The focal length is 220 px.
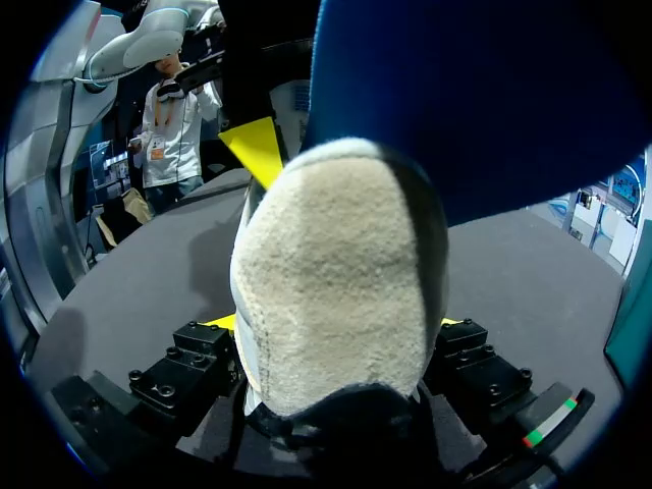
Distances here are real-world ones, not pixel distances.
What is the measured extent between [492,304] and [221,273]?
266 mm

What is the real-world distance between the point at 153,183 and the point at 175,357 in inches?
52.10

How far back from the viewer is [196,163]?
1.062 meters

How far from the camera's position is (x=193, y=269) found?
0.201 meters

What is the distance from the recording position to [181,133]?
93.3 cm

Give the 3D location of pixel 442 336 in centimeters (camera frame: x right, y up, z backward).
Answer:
(4.3, -3.9, -6.8)

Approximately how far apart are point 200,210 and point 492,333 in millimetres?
485

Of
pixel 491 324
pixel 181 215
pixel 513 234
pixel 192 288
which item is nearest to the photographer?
pixel 491 324

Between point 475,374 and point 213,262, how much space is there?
9.72 inches

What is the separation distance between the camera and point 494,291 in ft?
0.542

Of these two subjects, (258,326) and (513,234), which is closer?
(258,326)

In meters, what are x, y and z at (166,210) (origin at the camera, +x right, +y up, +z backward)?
(-0.373, 0.055, -0.386)

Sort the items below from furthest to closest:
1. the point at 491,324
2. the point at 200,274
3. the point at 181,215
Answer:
the point at 181,215 → the point at 200,274 → the point at 491,324

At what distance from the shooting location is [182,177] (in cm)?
102.2

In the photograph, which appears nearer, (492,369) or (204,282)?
(492,369)

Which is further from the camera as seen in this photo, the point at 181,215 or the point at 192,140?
the point at 192,140

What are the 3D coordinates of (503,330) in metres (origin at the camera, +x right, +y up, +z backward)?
(0.141, -0.079, -0.121)

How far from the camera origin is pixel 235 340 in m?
0.075

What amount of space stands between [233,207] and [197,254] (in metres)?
0.179

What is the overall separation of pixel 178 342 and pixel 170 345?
87mm

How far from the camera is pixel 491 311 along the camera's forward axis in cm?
14.3

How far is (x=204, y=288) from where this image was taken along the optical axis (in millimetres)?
175

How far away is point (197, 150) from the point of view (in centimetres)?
104.5
